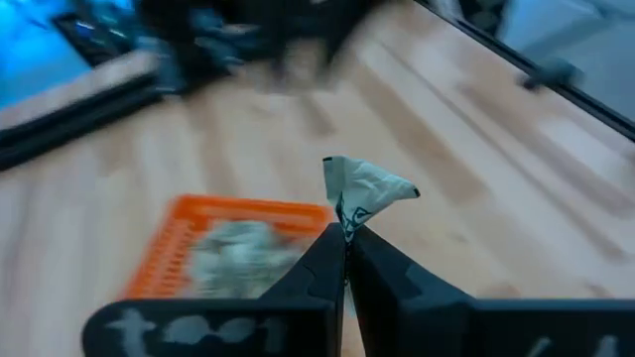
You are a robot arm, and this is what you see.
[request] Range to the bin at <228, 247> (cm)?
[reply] 27.6 centimeters.
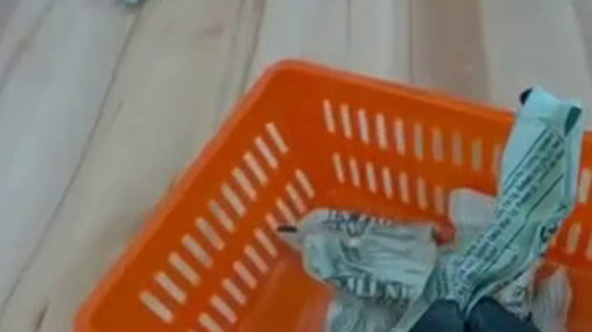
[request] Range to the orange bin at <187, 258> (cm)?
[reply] 20.5 centimeters.
